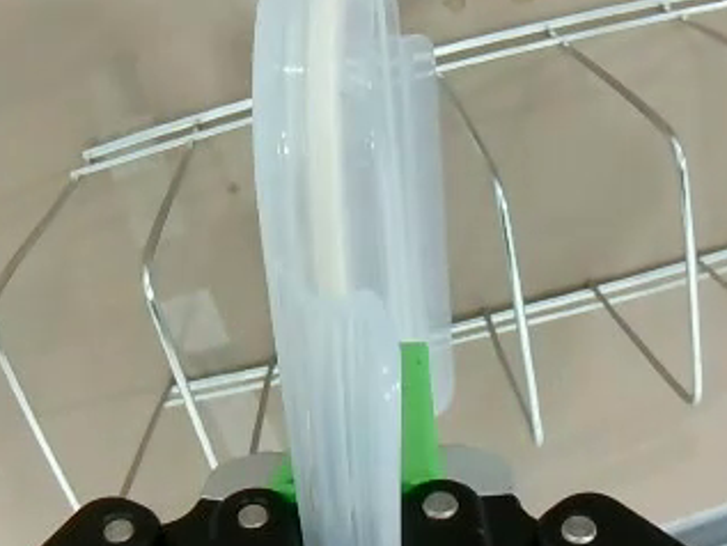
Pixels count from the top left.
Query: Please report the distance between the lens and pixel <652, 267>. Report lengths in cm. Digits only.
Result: 27.4
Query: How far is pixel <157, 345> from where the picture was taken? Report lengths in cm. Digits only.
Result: 28.1
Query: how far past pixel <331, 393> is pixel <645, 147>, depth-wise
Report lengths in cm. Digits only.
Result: 14.6
